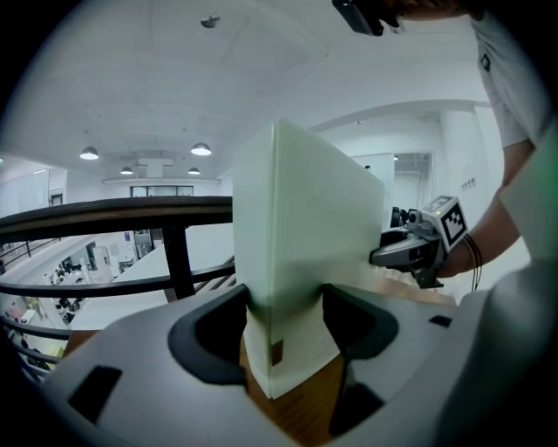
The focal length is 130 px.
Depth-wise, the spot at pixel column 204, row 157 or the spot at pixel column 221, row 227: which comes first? the spot at pixel column 221, row 227
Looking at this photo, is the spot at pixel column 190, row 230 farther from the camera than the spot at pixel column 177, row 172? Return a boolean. false
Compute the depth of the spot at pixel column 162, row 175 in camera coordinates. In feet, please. about 13.8 feet
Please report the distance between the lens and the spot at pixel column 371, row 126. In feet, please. about 7.9 feet
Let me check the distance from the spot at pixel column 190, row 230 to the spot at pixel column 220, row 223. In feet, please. about 5.0 feet
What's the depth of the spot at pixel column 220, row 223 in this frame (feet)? about 1.2 feet
